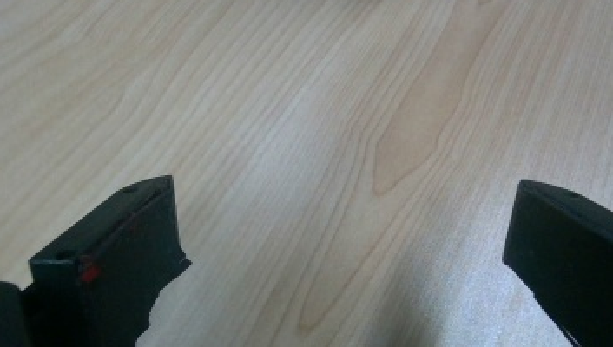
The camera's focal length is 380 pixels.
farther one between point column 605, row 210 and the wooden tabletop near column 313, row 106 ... the wooden tabletop near column 313, row 106
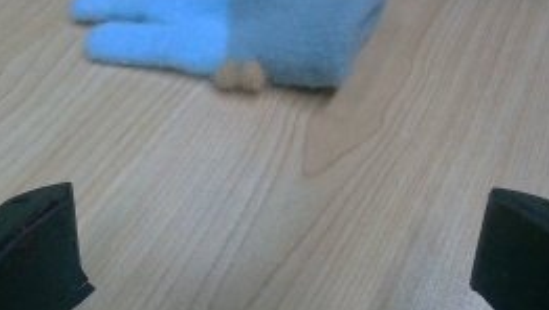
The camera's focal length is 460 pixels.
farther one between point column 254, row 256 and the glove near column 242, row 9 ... the glove near column 242, row 9
